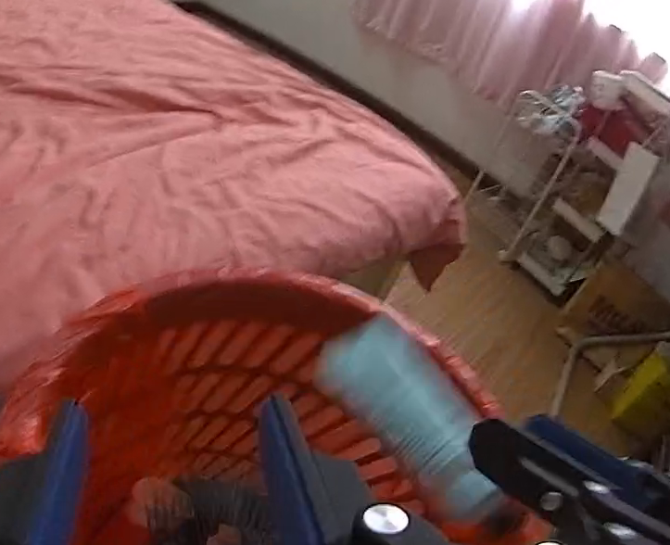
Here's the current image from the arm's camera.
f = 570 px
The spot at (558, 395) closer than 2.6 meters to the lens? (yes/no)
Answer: Yes
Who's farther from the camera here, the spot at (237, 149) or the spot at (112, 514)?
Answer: spot at (237, 149)
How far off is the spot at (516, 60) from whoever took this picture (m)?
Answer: 2.03
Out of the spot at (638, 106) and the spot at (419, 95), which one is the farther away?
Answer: spot at (419, 95)
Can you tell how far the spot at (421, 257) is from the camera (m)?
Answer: 1.30
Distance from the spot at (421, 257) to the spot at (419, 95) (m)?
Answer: 1.38
